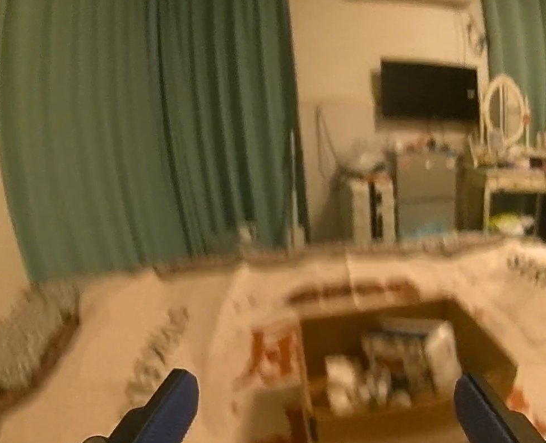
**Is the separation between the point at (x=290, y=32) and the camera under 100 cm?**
nope

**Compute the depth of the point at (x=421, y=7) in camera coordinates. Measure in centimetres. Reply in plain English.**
In camera coordinates, the point at (x=421, y=7) has a depth of 195.8 cm.

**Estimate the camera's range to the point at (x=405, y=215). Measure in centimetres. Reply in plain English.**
The point at (x=405, y=215) is at a depth of 195.5 cm.

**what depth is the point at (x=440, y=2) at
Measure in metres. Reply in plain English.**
Relative to the camera, the point at (x=440, y=2) sits at a depth of 1.894 m.

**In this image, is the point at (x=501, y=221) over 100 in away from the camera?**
nope

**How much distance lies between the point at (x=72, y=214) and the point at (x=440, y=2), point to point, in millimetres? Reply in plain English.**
Measured in 3D, the distance from the point at (x=72, y=214) to the point at (x=440, y=2) is 2548 mm.

